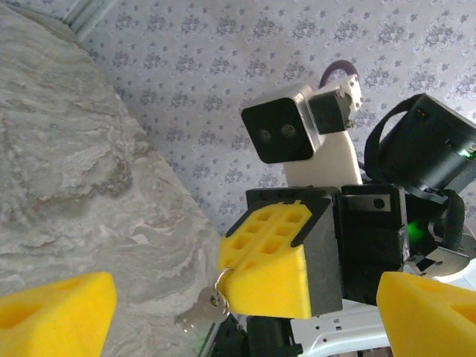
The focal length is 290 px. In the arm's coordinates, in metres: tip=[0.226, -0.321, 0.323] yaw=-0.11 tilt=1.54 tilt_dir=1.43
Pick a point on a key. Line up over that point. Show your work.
Key: pixel (199, 314)
Where the gripper would land: below the image
Offset right in the image ~ 0.019 m
Offset up in the image ~ 0.021 m
Image right, in the arm's axes = (cos(yaw), sin(yaw)) = (cos(-0.11), sin(-0.11)) = (0.994, -0.110)
Image up, in the arm's axes = (-sin(yaw), cos(yaw)) = (0.110, 0.994)
Move = offset right * image right + offset up * image up = 0.019 * (0.994, -0.110) + 0.021 * (0.110, 0.994) = (0.021, 0.019) m
New position = tip + move = (0.226, -0.321) + (0.021, 0.019) = (0.247, -0.302) m
Length of the move = sqrt(0.021**2 + 0.019**2) = 0.028 m
Lined up to begin with (within 0.02 m)? 0.028 >= 0.02, so no
